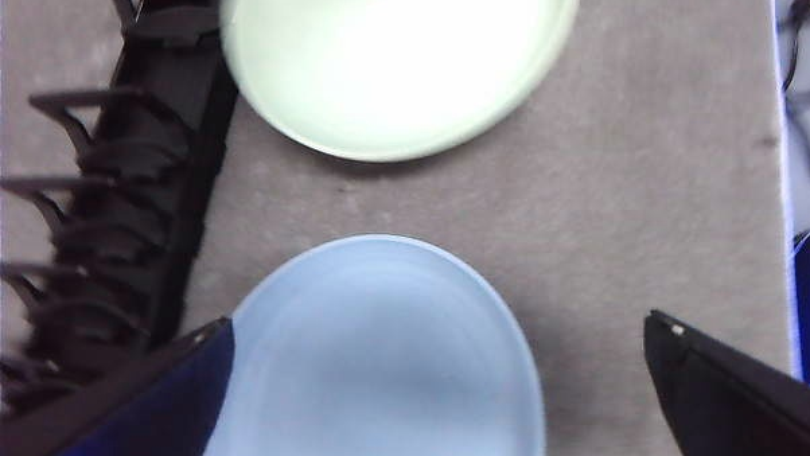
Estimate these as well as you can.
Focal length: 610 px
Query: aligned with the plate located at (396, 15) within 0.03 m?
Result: No
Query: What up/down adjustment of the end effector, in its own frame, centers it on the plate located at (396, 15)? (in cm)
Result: Move 4.9 cm up.
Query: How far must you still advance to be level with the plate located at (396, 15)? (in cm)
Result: 34.7 cm ahead.
